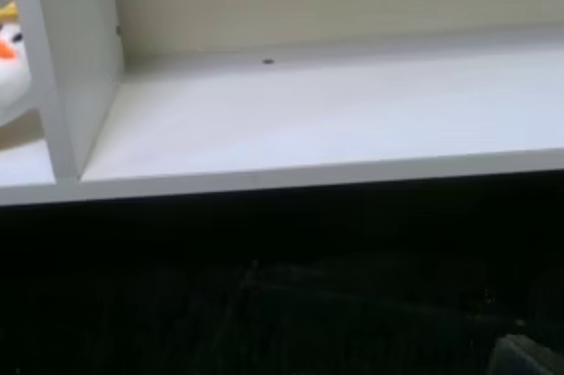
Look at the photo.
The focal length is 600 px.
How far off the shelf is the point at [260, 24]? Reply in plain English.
It's 1.7 cm up.
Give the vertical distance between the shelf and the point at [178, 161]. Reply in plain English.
It's 0.0 cm up.
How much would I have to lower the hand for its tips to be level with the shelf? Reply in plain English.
I'd estimate 9.0 cm.
